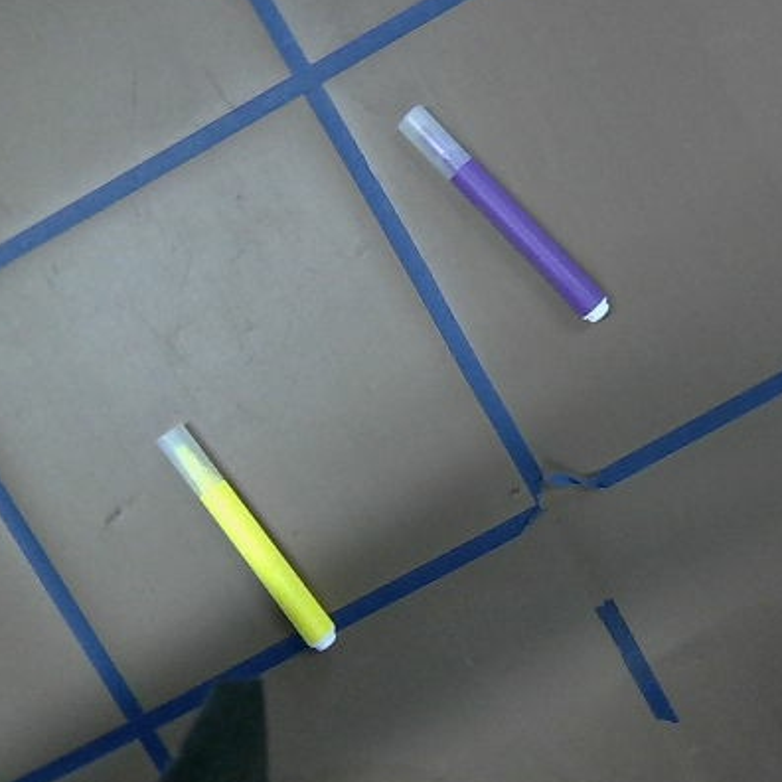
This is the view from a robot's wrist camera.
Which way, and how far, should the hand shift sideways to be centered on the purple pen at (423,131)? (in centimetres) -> 3.9 to the left
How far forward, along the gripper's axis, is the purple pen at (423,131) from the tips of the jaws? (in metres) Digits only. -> 0.285
